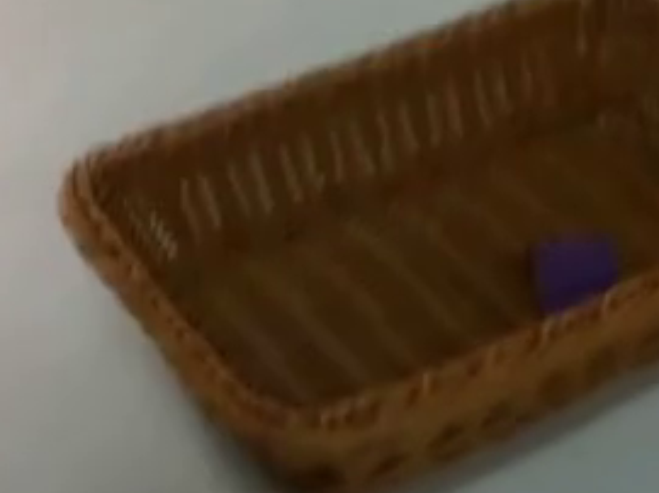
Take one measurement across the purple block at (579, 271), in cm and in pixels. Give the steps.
Real span: about 3.2 cm
Edge pixels: (533, 277), (615, 268)
Span in pixels = sqrt((615 - 533)^2 + (277 - 268)^2) = 82 px
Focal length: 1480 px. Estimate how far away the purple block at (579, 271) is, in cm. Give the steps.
Distance from the camera = focal length * real span / span in pixels = 1480 * 3.2 / 82 = 57.8 cm
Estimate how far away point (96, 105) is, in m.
0.720
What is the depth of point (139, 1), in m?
0.790
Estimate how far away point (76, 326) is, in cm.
60.7
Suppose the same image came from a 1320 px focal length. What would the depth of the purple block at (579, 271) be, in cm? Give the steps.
Distance from the camera = focal length * real span / span in pixels = 1320 * 3.2 / 82 = 51.5 cm
